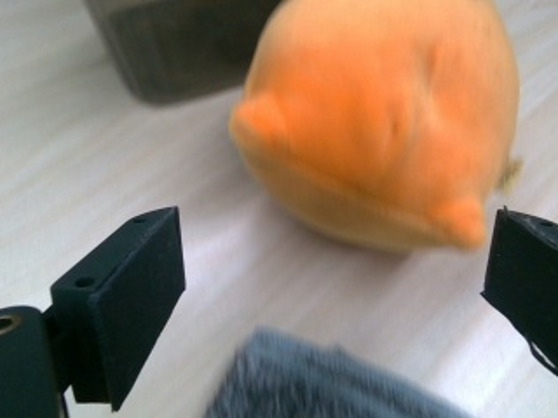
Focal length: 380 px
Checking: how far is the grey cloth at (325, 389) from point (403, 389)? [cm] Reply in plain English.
The direct distance between the grey cloth at (325, 389) and point (403, 389) works out to 3.5 centimetres.
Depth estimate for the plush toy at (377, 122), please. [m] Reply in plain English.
In this image, the depth of the plush toy at (377, 122) is roughly 0.130 metres.
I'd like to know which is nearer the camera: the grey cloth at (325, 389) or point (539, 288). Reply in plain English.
When the grey cloth at (325, 389) and point (539, 288) are compared by distance to the camera, the closer is point (539, 288).
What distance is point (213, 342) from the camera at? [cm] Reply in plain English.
The estimated depth of point (213, 342) from the camera is 17.4 centimetres.
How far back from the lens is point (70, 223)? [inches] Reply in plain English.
Seen from the camera, point (70, 223) lies at a depth of 8.1 inches.
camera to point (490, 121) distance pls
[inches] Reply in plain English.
From where the picture was taken, point (490, 121) is about 5.7 inches away.
